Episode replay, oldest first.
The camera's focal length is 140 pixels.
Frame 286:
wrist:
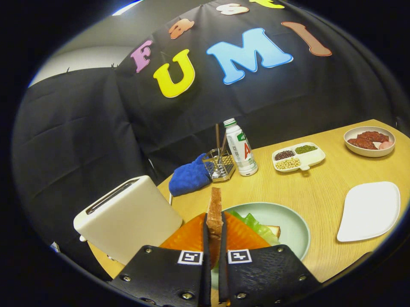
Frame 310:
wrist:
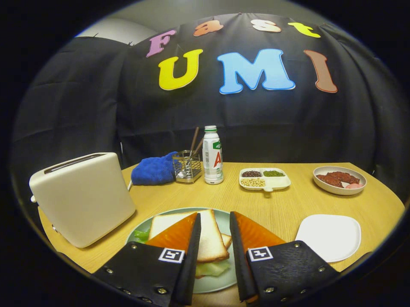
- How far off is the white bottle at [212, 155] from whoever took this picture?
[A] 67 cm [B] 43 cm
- [B] 43 cm
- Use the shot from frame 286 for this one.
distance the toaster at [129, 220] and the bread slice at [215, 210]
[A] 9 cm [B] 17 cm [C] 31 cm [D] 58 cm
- [B] 17 cm
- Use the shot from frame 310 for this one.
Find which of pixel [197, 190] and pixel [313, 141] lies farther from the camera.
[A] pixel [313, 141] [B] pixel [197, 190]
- [A] pixel [313, 141]
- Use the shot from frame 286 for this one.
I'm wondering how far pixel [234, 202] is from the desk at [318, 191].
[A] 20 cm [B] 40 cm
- [A] 20 cm
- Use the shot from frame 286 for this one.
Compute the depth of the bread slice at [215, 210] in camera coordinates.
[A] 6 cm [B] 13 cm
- [B] 13 cm
